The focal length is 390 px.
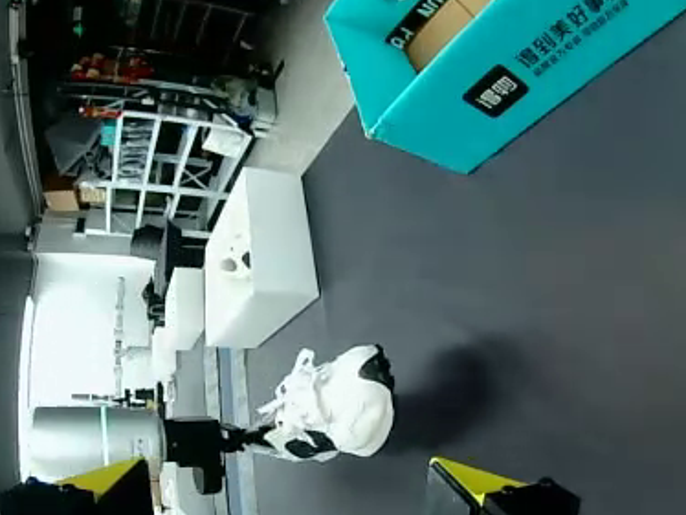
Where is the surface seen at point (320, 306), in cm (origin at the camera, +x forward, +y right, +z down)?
(75.2, -4.5, 9.7)

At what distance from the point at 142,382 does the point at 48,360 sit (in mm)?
1406

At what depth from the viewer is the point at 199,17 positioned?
4476 mm

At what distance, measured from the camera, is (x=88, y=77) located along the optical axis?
8.360ft

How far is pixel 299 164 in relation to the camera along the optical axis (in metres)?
2.82

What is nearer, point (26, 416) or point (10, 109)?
point (10, 109)

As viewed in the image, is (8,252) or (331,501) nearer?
(331,501)

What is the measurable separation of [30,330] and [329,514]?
4999 millimetres

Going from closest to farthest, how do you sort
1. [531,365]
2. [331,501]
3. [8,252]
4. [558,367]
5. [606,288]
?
[606,288] < [558,367] < [531,365] < [331,501] < [8,252]

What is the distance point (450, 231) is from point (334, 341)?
0.32 meters

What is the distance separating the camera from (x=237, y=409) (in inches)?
44.20

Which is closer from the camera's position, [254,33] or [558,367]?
[558,367]

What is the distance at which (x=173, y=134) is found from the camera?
13.293ft

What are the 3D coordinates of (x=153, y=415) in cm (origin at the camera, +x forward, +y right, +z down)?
(42.8, -24.7, 20.2)

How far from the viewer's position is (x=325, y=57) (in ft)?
8.78

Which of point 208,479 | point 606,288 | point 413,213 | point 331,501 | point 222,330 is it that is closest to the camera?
point 606,288

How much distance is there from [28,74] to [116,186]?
1707 mm

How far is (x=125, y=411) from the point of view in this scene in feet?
1.35

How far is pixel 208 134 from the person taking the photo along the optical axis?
3.58 meters

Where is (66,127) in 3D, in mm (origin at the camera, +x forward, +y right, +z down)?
(2723, -2416, -1327)

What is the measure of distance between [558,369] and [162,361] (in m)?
2.67

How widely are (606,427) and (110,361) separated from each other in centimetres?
511.7

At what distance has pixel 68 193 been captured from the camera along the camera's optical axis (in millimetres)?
3892
